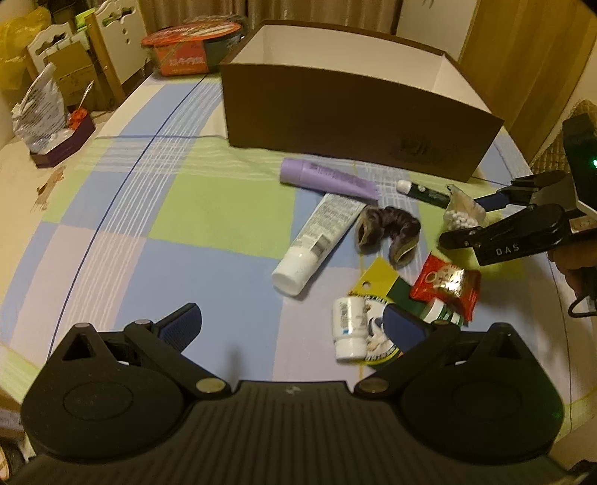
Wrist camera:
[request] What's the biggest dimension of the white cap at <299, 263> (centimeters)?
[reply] Around 4.2 centimeters long.
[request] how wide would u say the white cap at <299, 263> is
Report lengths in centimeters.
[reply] The white cap at <299, 263>: about 2.7 centimeters.
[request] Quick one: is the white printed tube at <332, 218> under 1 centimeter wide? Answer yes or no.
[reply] no
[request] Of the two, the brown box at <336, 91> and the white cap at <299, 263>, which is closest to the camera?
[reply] Closer: the white cap
